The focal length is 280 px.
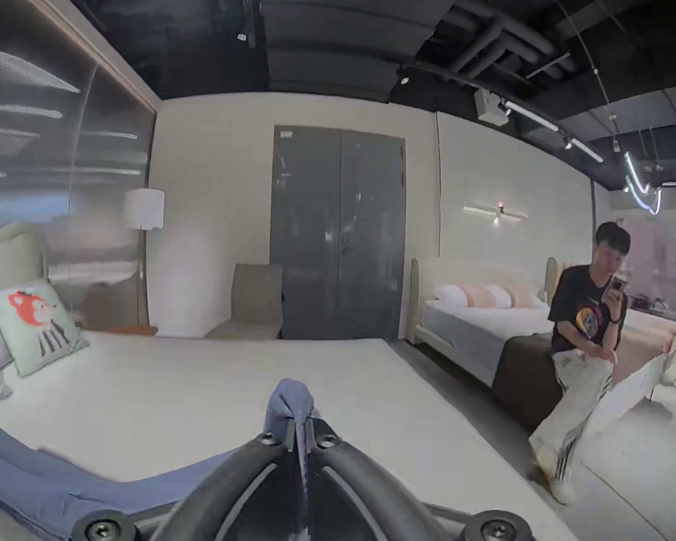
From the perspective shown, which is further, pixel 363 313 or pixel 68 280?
pixel 363 313

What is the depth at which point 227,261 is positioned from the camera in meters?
2.66

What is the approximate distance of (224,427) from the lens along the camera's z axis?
544 millimetres

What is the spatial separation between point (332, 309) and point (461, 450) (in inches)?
95.76

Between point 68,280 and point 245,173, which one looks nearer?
point 68,280

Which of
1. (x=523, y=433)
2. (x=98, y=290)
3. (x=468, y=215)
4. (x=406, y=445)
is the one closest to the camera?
(x=406, y=445)

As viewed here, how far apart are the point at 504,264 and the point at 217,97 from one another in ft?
13.06

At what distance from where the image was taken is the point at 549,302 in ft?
10.60

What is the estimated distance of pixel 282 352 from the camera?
109.9 centimetres

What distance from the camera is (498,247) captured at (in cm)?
320.0

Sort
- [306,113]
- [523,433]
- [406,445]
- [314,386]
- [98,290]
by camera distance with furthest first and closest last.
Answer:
1. [306,113]
2. [98,290]
3. [523,433]
4. [314,386]
5. [406,445]

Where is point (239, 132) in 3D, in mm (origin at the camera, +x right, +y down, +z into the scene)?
(-1004, -1499, 2605)

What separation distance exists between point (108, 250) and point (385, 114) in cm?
314.7

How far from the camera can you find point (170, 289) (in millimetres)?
2546

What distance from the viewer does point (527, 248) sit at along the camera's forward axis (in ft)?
10.81

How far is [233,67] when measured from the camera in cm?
253.2

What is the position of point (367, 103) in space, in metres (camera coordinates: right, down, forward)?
(0.376, -1.928, 2.830)

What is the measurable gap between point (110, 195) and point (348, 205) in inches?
90.59

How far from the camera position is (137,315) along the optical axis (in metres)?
2.22

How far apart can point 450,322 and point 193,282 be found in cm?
251.8

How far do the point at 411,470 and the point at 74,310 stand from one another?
2167 mm

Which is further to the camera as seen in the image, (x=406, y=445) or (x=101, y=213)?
(x=101, y=213)

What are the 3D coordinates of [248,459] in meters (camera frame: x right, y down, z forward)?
(-0.027, 0.059, 0.070)
